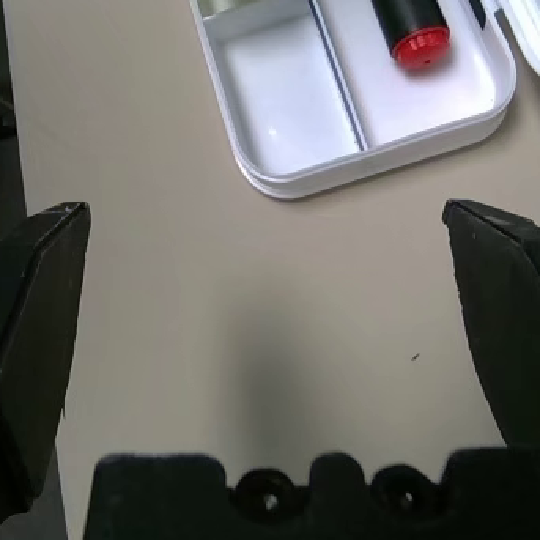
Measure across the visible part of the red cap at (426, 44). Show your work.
Actual size ≈ 1.6 cm
Endpoints: (402, 64), (447, 28)
Size in pixels = √((447 − 402)² + (64 − 28)²) = 58 px
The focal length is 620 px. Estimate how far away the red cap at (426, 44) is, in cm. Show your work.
Depth = focal length × actual size ÷ size in pixels = 620 × 1.6 ÷ 58 = 17.1 cm
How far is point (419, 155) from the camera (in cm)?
18.5
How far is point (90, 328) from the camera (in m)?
0.20
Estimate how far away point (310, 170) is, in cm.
18.2
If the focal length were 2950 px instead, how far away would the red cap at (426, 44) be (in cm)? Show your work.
Depth = focal length × actual size ÷ size in pixels = 2950 × 1.6 ÷ 58 = 81.4 cm
